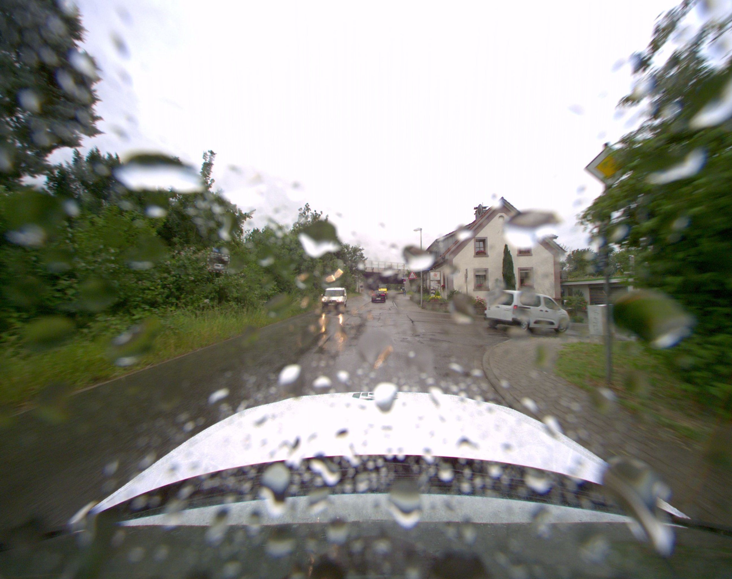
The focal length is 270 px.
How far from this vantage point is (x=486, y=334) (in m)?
10.0

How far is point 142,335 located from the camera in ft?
20.7

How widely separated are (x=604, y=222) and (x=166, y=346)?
8.61 m

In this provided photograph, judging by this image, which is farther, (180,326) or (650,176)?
(180,326)

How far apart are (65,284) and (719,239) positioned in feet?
32.6

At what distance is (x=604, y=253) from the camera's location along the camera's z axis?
12.1ft

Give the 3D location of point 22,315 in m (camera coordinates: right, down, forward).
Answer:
(-6.40, 0.50, 5.03)

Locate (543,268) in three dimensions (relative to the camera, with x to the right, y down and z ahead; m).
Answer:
(14.24, -1.59, 22.64)

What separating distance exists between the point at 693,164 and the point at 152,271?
40.6 ft

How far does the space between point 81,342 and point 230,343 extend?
424 centimetres

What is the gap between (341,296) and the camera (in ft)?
73.3

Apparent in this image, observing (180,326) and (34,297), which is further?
(180,326)

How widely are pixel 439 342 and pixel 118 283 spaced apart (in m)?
9.02

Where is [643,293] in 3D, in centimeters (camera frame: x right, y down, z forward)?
(297, 6, 299)

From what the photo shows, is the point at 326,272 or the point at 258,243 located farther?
the point at 326,272

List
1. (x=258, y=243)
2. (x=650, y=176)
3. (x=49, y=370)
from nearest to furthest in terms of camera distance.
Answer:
(x=650, y=176)
(x=49, y=370)
(x=258, y=243)

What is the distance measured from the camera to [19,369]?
13.3 ft

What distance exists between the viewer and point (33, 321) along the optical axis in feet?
17.7

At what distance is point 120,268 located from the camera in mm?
8048

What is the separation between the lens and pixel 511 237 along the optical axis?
75.2 ft

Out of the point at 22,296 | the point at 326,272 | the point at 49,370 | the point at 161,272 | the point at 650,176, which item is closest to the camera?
the point at 650,176

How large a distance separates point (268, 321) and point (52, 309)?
726cm

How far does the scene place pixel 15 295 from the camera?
507cm
